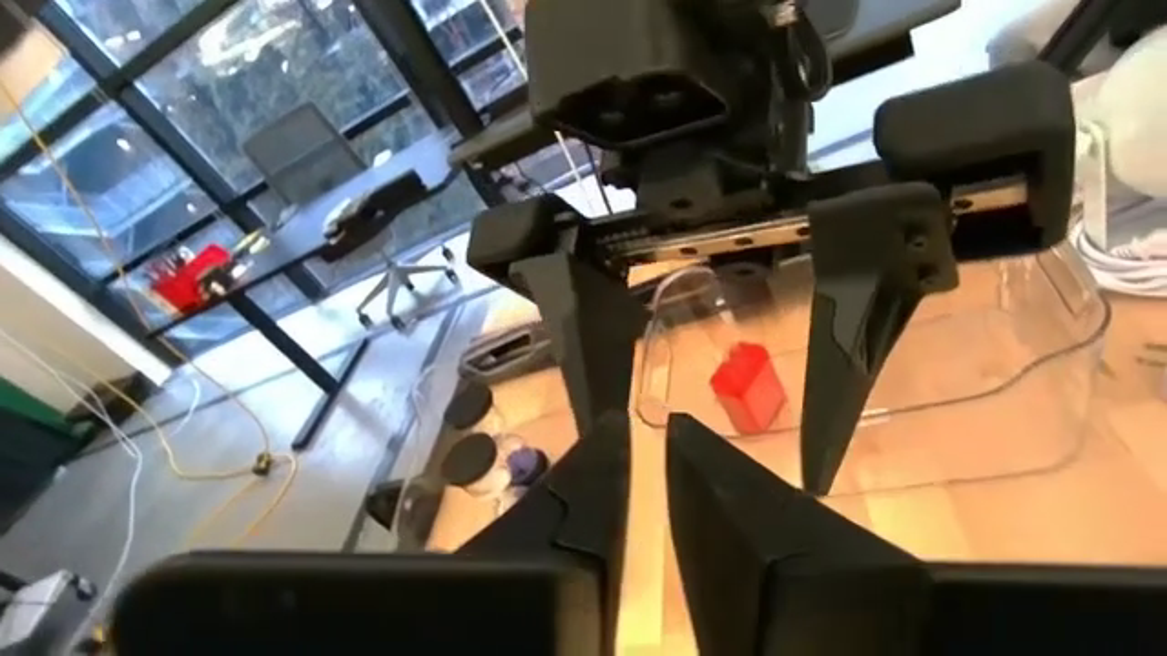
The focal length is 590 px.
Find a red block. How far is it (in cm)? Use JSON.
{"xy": [748, 385], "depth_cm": 43.0}
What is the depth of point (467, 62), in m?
2.993
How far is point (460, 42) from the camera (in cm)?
294.2
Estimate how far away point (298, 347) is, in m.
2.863
